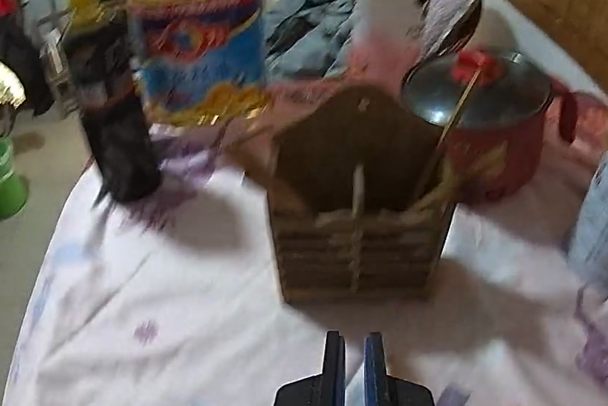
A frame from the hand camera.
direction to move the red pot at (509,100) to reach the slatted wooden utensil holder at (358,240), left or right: left
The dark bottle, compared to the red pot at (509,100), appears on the left side in the image.
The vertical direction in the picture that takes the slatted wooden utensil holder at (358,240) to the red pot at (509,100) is up.
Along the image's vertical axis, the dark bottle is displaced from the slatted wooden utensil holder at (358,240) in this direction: up.
